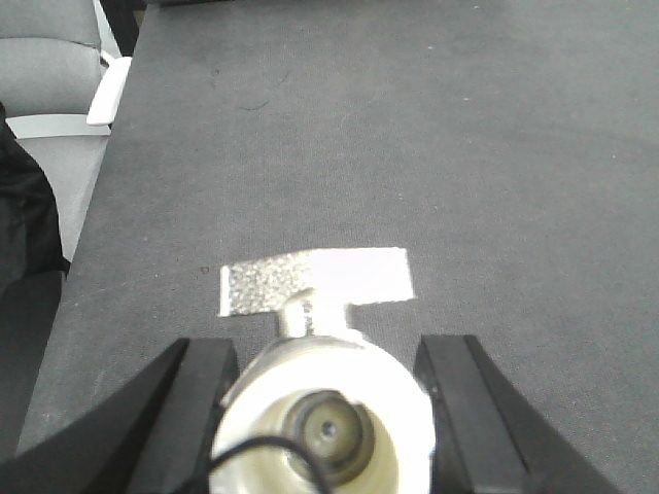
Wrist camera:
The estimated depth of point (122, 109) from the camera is 644 millimeters.
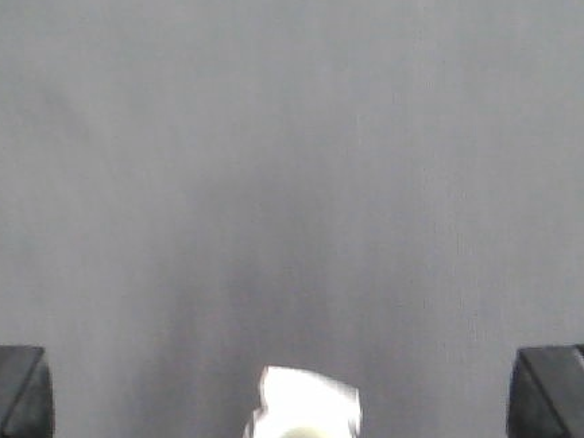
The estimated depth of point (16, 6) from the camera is 556 millimeters.
